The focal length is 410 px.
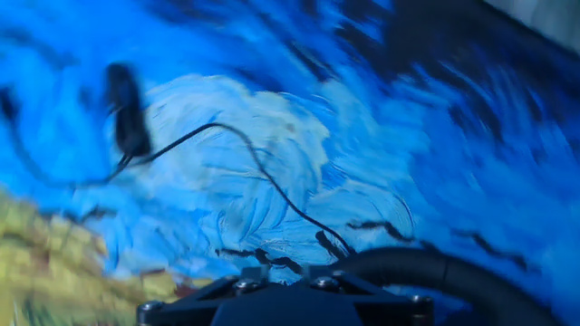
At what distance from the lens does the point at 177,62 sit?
1.392 feet

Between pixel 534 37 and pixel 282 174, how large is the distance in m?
0.280

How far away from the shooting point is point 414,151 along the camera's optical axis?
0.414 m

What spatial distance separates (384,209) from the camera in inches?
16.23

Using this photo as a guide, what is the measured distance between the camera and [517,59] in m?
0.408

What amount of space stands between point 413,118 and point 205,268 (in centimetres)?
26.0

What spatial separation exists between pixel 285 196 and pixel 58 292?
0.255m

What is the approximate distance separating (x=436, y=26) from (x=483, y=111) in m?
0.098

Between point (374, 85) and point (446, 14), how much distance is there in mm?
100

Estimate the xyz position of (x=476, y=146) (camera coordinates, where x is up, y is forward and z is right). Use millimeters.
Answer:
(13, 412, 184)

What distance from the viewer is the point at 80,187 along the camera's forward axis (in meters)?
0.423

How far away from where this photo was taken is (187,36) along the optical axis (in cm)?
42.5

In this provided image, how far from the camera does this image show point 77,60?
0.427 m

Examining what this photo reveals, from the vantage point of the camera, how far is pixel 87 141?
16.70 inches

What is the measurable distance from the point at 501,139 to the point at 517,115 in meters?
0.029

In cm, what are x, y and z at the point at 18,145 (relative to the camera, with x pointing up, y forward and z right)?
(1.5, 42.8, -28.5)

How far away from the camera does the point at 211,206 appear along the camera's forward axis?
0.418 m

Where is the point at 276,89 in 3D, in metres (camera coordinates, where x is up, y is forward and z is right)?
(0.072, 0.421, -0.016)
